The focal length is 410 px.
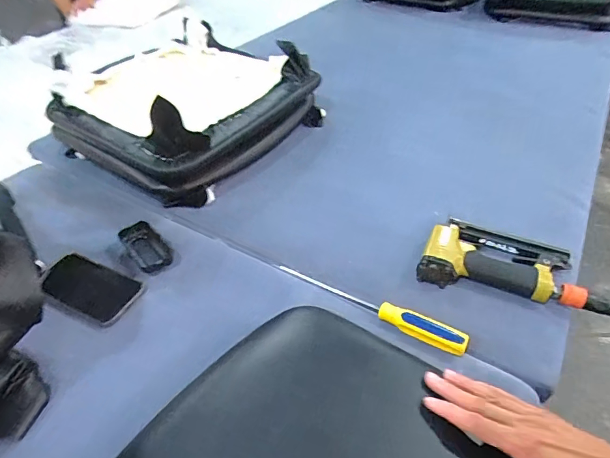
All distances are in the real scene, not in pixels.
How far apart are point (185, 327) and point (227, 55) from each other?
2.376 ft

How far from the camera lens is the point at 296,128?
941mm

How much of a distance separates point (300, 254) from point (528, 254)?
34.9cm

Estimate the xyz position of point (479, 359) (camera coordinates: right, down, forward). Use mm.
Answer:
(222, 166, 524)

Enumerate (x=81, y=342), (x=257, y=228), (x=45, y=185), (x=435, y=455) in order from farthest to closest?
(x=45, y=185)
(x=257, y=228)
(x=81, y=342)
(x=435, y=455)

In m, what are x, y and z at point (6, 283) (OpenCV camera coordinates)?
(-0.287, 0.052, 0.396)

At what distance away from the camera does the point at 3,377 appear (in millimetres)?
475

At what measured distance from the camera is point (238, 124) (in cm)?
74.8

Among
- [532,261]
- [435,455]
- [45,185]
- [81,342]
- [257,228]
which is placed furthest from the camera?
[45,185]

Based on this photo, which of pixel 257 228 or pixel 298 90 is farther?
pixel 298 90

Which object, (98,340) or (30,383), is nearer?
(30,383)

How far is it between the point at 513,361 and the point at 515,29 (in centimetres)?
134.7

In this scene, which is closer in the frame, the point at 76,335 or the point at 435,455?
the point at 435,455

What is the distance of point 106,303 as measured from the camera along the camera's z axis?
59.5 centimetres

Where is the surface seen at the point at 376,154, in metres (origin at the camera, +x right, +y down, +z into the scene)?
(0.220, -0.230, 1.270)

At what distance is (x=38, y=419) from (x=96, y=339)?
0.108 m

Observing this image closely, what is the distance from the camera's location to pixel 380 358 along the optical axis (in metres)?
0.463

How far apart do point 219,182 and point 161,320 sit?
0.283 meters

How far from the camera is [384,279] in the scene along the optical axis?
614mm

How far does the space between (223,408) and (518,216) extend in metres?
1.651

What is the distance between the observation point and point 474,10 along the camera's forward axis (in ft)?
5.017

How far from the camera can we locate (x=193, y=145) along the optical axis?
674 millimetres

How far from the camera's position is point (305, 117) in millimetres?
946
